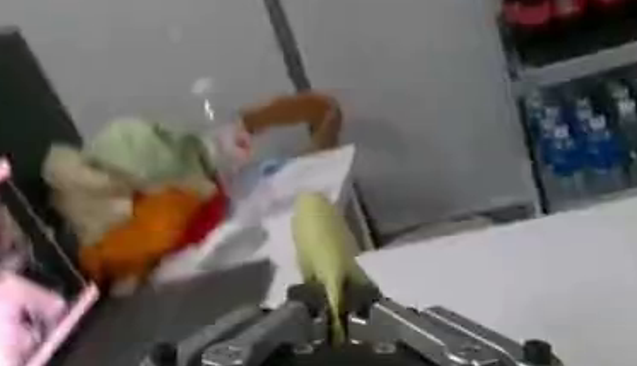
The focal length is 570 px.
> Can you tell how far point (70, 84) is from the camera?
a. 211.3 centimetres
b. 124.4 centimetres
a
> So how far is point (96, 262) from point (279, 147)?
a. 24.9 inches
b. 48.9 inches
b
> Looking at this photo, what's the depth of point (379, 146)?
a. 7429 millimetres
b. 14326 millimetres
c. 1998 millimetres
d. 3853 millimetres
c
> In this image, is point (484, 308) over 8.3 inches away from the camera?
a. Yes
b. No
a
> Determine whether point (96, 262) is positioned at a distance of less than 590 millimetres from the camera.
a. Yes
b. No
b
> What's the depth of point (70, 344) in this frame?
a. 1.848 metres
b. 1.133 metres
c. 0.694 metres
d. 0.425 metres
c
